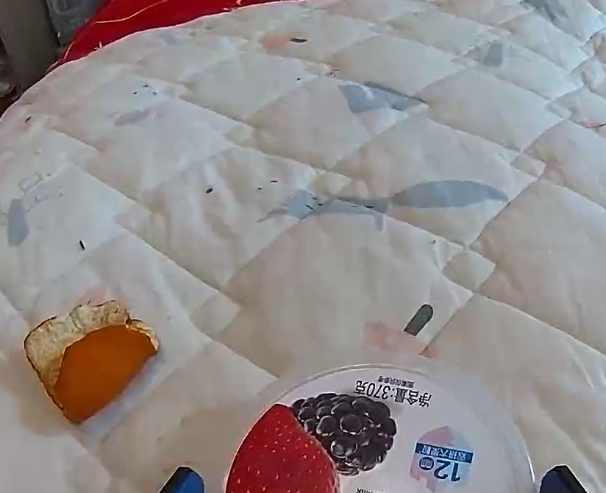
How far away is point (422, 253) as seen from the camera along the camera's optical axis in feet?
0.551

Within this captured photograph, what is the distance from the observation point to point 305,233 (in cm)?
18.5

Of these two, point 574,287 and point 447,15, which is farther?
point 447,15

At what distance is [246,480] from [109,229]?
0.468 feet

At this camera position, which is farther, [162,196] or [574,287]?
[162,196]

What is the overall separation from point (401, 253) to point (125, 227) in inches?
4.99

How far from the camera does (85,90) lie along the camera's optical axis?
1.049ft

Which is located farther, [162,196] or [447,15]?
[447,15]

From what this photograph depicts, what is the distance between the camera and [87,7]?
132.3 cm

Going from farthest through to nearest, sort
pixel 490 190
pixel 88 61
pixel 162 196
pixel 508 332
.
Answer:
pixel 88 61
pixel 162 196
pixel 490 190
pixel 508 332

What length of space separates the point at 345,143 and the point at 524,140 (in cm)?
9.5

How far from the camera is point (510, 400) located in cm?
12.2

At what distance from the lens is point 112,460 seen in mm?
131

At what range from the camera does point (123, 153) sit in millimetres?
245

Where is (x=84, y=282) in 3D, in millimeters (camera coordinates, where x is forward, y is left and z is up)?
(183, 96, -11)

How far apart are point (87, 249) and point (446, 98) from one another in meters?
0.209

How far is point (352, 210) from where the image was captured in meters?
0.190

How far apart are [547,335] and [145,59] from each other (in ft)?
1.146

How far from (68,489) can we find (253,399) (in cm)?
7.5

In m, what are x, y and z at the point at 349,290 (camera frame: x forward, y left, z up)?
(0.162, -0.017, -0.016)

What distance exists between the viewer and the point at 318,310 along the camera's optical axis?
0.521 ft

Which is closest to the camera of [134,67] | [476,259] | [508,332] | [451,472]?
[451,472]

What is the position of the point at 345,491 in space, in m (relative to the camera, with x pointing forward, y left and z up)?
(0.099, -0.009, -0.059)
